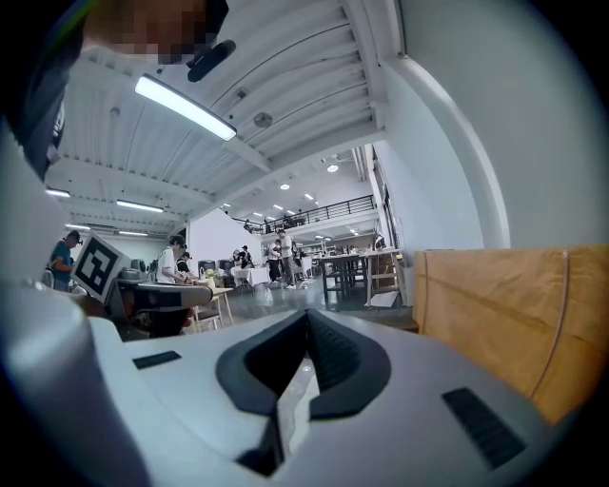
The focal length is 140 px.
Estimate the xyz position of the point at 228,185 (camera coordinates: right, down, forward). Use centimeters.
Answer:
(-178.9, -125.4, 300.1)

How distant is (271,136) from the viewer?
74.38 inches

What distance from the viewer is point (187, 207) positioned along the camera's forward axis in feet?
12.024

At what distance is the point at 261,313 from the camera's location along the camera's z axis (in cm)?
228.2

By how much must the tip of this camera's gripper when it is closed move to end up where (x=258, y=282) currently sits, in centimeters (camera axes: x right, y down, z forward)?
(-120.3, 107.1, 339.2)

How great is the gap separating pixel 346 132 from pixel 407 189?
1.241 metres

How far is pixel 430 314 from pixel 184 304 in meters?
1.641

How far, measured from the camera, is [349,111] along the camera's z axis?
1.547 m

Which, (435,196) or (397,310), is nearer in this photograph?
(435,196)

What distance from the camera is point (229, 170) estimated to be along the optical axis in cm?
251.4

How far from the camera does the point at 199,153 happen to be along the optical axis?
72.79 inches

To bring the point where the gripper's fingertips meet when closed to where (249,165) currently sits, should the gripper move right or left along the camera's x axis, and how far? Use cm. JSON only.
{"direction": "left", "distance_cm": 107.3}

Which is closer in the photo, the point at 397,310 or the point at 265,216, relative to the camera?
the point at 397,310

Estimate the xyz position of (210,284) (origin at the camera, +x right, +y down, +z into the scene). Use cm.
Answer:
(-171.2, 84.2, 224.8)

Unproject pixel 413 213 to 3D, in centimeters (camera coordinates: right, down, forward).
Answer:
(133.4, -30.8, 150.5)

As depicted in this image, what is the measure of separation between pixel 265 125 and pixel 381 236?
228.99 inches

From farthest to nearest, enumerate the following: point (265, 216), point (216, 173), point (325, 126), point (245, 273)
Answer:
point (265, 216) → point (245, 273) → point (216, 173) → point (325, 126)

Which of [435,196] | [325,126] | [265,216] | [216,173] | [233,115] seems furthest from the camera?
[265,216]

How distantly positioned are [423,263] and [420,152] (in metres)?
1.035

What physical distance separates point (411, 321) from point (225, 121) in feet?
10.227

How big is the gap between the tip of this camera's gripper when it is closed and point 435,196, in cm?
133.3

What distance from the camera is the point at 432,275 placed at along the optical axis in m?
0.977

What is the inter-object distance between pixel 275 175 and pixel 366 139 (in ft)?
5.478

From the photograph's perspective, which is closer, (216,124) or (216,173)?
(216,124)

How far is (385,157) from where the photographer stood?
2164 mm

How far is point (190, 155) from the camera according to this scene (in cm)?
181.9

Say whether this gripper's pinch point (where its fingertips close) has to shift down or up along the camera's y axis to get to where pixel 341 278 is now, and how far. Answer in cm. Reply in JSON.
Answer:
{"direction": "down", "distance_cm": 64.9}
